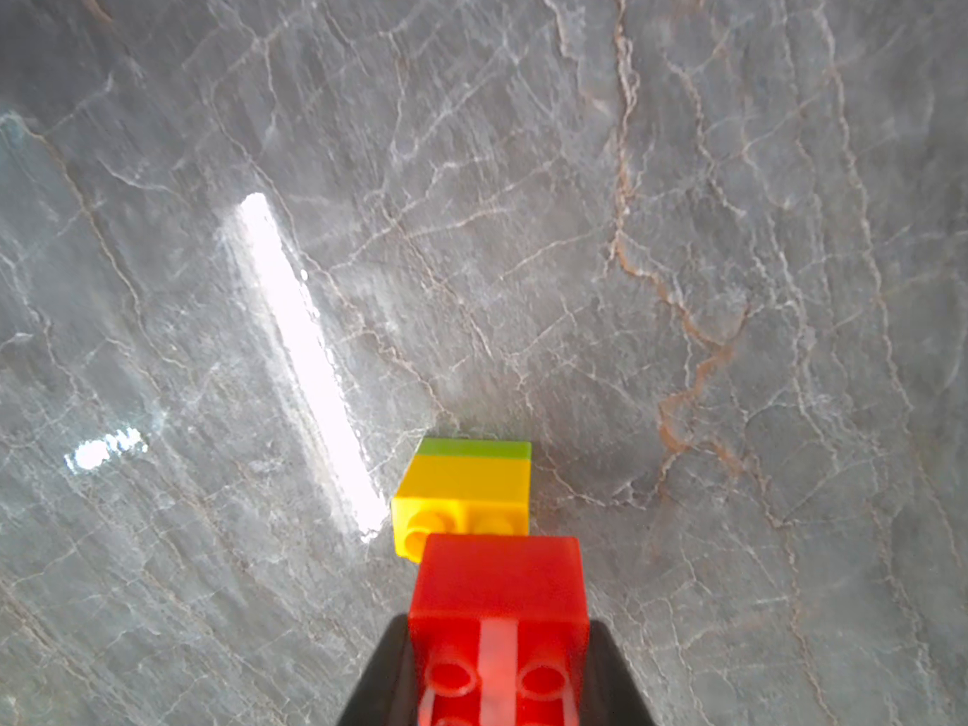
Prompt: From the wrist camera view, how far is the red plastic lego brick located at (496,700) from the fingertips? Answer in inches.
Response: 0.3

